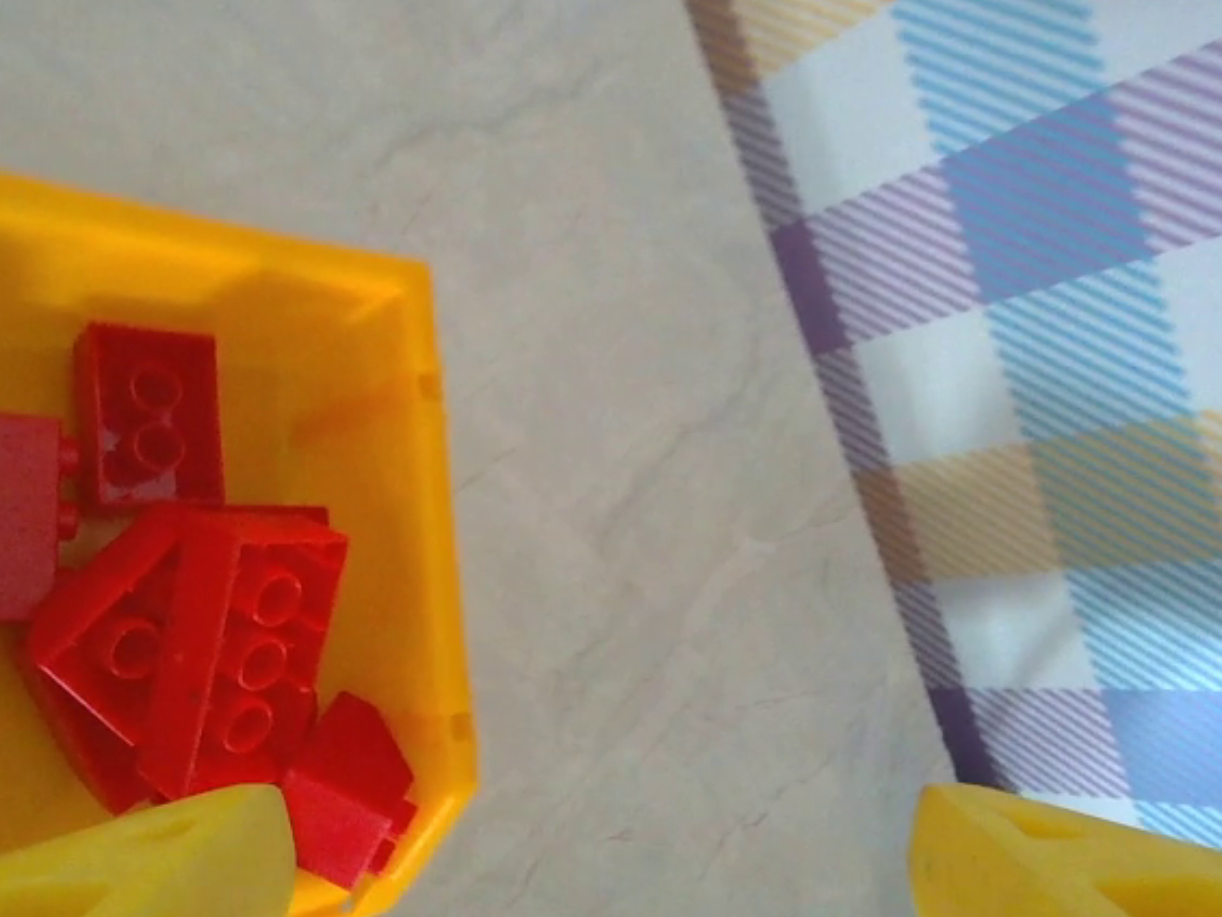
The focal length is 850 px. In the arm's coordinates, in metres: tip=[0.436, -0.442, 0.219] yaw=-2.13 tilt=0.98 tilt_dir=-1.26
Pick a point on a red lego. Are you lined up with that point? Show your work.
Red lego: pixel (7, 517)
Spot straight below the gripper: (180, 770)
Error right in the image: about -0.035 m
Error up in the image: about 0.057 m
Image right, in the arm's axes = (cos(yaw), sin(yaw)) = (cos(-2.13), sin(-2.13)) = (-0.531, -0.848)
Image up, in the arm's axes = (-sin(yaw), cos(yaw)) = (0.848, -0.531)
Move = error right * image right + error up * image up = -0.035 * (-0.531, -0.848) + 0.057 * (0.848, -0.531) = (0.067, -0.001) m
New position = tip + move = (0.436, -0.442) + (0.067, -0.001) = (0.503, -0.443) m
Length of the move = sqrt(0.067^2 + (-0.001)^2) = 0.067 m
Lined up (within 0.02 m)? 0.067 >= 0.02, so no
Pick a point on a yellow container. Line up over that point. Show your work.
Yellow container: pixel (326, 332)
Spot straight below the gripper: (180, 770)
Error right in the image: about 0.035 m
Error up in the image: about 0.121 m
Image right, in the arm's axes = (cos(yaw), sin(yaw)) = (cos(-2.13), sin(-2.13)) = (-0.531, -0.848)
Image up, in the arm's axes = (-sin(yaw), cos(yaw)) = (0.848, -0.531)
Move = error right * image right + error up * image up = 0.035 * (-0.531, -0.848) + 0.121 * (0.848, -0.531) = (0.084, -0.094) m
New position = tip + move = (0.436, -0.442) + (0.084, -0.094) = (0.520, -0.536) m
Length of the move = sqrt(0.084^2 + (-0.094)^2) = 0.126 m
Lined up before moving (within 0.02 m)? 0.126 >= 0.02, so no
